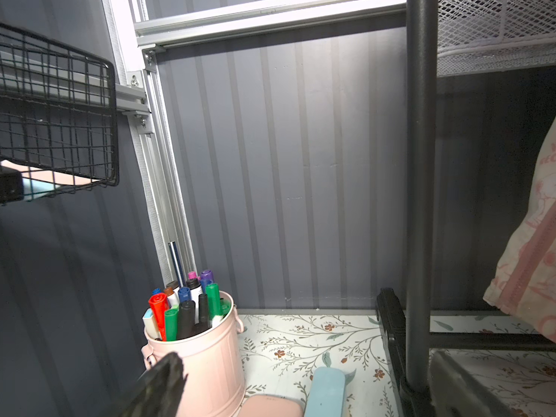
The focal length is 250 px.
[request] Give the two-axis move, ignoring depth, that centers the gripper on the white basket located at 497,32. Report lengths in centimetres. Number only. Use signs: + is right and down.
[reply] (+19.7, -13.2)
[request] I need the approach-axis distance from the fingertips to the white basket located at 497,32. Report lengths in centimetres. Number only.
[reply] 24.6
